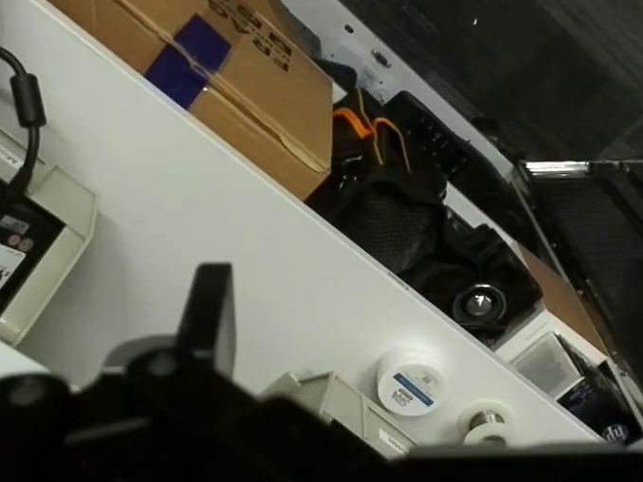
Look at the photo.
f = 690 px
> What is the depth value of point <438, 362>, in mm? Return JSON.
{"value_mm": 684}
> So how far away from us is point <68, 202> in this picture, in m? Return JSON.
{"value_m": 0.538}
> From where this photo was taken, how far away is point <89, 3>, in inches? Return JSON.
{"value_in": 25.3}
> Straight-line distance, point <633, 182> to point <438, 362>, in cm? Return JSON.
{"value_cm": 108.6}
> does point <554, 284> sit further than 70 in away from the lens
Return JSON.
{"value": false}
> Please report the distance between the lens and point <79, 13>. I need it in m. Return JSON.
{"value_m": 0.645}
